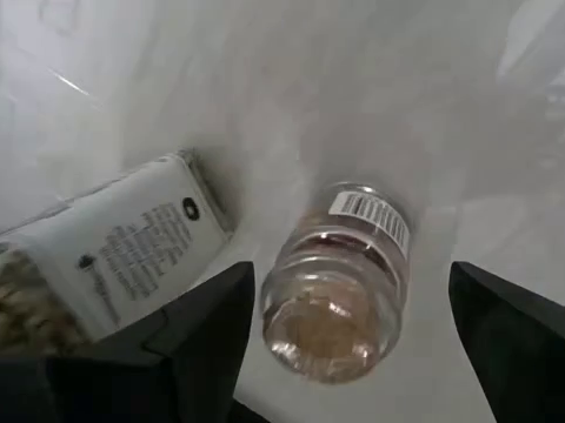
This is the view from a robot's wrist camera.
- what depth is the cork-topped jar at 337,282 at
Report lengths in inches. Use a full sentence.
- From the lens, the cork-topped jar at 337,282 is about 3.6 in away.
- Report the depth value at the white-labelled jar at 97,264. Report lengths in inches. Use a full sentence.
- The white-labelled jar at 97,264 has a depth from the camera of 4.2 in.
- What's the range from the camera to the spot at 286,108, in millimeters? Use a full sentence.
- In camera coordinates, the spot at 286,108 has a depth of 136 mm.
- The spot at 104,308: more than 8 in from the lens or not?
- no
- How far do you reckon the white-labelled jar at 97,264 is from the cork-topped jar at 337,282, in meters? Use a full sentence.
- The distance of the white-labelled jar at 97,264 from the cork-topped jar at 337,282 is about 0.065 m.
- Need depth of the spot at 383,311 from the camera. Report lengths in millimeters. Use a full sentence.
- From the lens, the spot at 383,311 is about 93 mm away.
